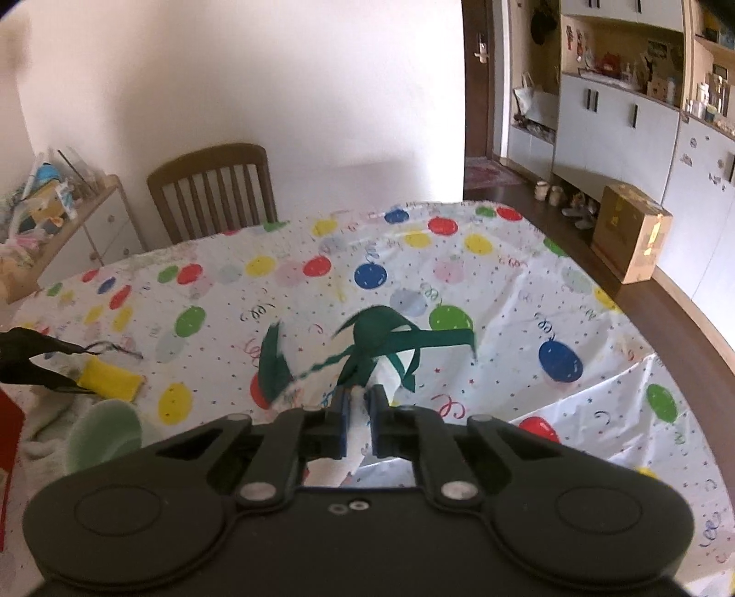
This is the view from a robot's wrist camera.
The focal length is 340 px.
(1) Depth check: is the yellow cloth located at (110, 379) in front of the pale green bowl located at (104, 436) from the camera's point of view?
(A) No
(B) Yes
Solution: (A) No
(2) What's the distance from my viewpoint to the point at (251, 430)?
(A) 83mm
(B) 145mm
(C) 28mm
(D) 48mm
Solution: (A) 83mm
(3) Find the depth of the point at (494, 187).
(A) 4816mm
(B) 2276mm
Solution: (B) 2276mm
(4) Would you say the point at (308, 170) or the point at (502, 322) is farther from the camera?
(A) the point at (308, 170)
(B) the point at (502, 322)
Solution: (A) the point at (308, 170)
(5) How far is the point at (251, 214) from me, looking through this camera?
(A) 1086mm
(B) 652mm
(C) 392mm
(D) 235mm
Solution: (A) 1086mm
(6) Please compare the point at (561, 209) and the point at (321, 416) and say which is nearer to the camera.
(A) the point at (561, 209)
(B) the point at (321, 416)
Solution: (B) the point at (321, 416)
(7) How long would a straight line from the point at (494, 187) to the yellow cloth located at (110, 379) be?
(A) 4251mm
(B) 2553mm
Solution: (B) 2553mm
(8) Checking: how far is the pale green bowl located at (104, 436) from the point at (502, 322)?
(A) 381mm
(B) 626mm
Solution: (A) 381mm
